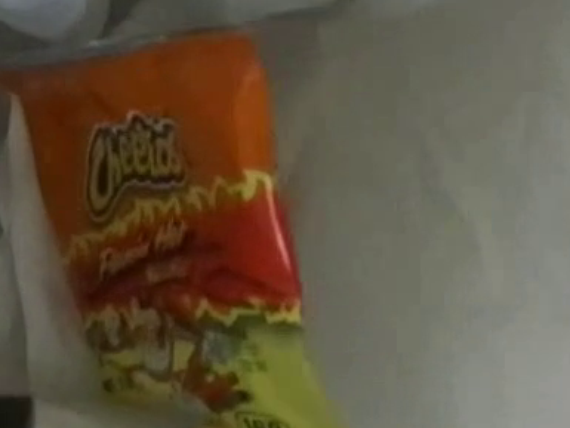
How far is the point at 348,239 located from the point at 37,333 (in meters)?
0.105

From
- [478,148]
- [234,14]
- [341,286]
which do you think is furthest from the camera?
[341,286]

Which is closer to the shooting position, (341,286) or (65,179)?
(65,179)

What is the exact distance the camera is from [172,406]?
0.316 m

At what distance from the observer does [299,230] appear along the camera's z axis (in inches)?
14.85

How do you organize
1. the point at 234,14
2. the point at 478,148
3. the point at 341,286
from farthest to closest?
the point at 341,286 > the point at 478,148 > the point at 234,14

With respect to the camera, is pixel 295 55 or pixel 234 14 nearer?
pixel 234 14

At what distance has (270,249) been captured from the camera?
0.257 metres

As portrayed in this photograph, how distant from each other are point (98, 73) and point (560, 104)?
11.5 centimetres

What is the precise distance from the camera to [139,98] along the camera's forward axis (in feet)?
0.911

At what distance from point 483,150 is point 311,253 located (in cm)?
7.9

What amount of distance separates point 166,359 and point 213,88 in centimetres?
8.7

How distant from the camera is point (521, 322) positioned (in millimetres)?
282

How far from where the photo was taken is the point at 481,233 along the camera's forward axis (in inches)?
12.02

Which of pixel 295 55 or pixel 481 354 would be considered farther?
pixel 295 55

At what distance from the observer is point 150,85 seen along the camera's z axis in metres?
0.271

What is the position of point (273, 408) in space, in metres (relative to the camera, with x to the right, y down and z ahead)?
(-0.003, 0.050, 0.277)

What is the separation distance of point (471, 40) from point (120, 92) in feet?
0.323

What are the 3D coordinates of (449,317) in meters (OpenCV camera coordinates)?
(0.044, 0.029, 0.306)

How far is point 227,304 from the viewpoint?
0.896 ft

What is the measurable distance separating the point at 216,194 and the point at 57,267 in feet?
0.319

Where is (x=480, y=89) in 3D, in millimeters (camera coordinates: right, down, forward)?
(51, -33, 310)

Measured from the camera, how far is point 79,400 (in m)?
0.340
